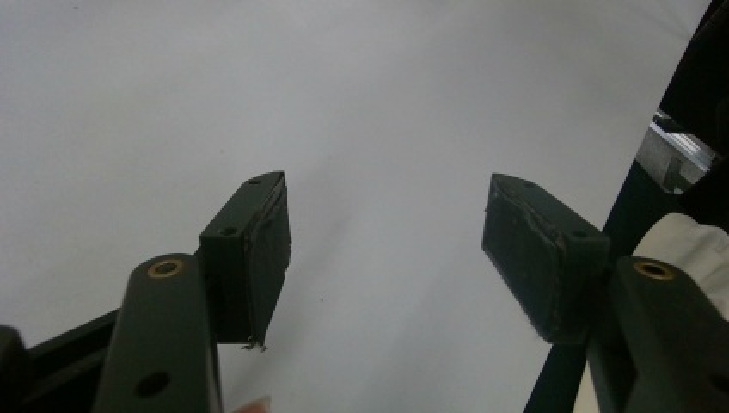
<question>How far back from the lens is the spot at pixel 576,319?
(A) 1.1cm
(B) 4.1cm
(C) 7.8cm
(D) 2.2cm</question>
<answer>(C)</answer>
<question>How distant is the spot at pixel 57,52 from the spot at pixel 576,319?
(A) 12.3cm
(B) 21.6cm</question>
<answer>(B)</answer>
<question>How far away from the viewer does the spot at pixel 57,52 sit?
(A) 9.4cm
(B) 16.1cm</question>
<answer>(B)</answer>
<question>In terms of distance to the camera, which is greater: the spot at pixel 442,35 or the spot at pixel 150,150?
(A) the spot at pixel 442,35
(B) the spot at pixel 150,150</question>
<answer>(A)</answer>
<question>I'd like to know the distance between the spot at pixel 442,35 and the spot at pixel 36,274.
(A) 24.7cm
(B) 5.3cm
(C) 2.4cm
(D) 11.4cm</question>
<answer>(A)</answer>
